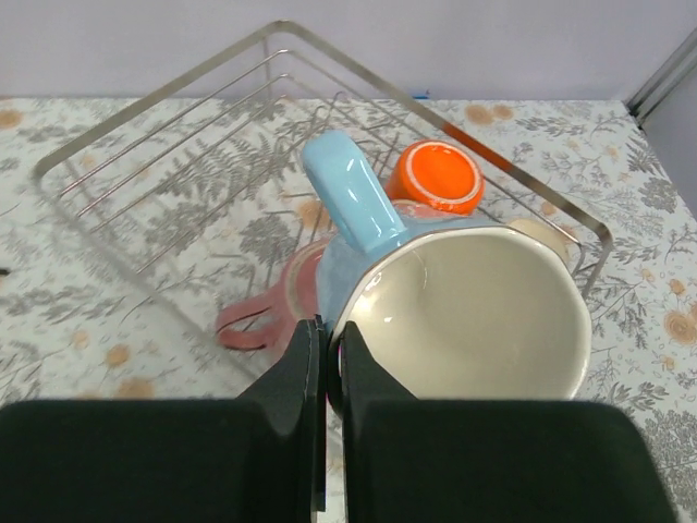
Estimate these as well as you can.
Question: Less than 29 inches from the camera: is that where point <32, 396> is? Yes or no?
Answer: Yes

Question: In this photo, does point <255, 161> lie less than 40 inches from the point the shot was taken from? Yes or no?
Answer: Yes

Question: Please determine whether point <121, 21> is closer to the camera than point <390, 109>. Yes or no?
Answer: Yes

Question: Q: distance between point <255, 161> and point <162, 141>? Round it.
Answer: 4 inches

Question: I'd like to know the distance between point <479, 373> and point <121, 21>. Round it.
Answer: 19 inches

Question: Judging from the image, how far is point <216, 180> from point <32, 396>? Round it.
Answer: 11 inches

Question: From this vantage point, how far off is point <479, 373>? Round it.
Answer: 7 inches

